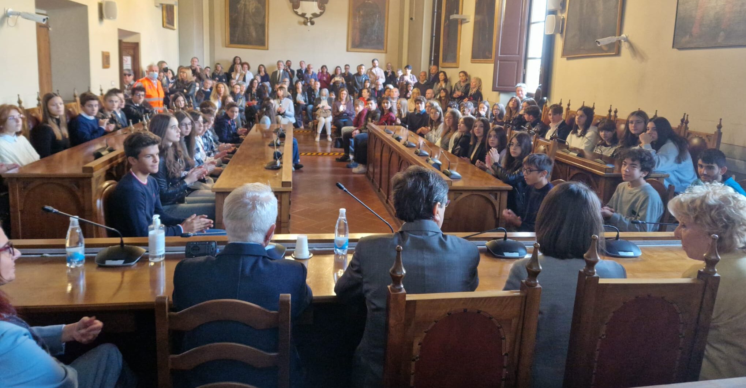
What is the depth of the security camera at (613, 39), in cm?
705.1
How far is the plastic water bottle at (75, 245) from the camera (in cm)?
214.5
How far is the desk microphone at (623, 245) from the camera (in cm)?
251.8
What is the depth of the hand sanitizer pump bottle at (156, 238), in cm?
221.5
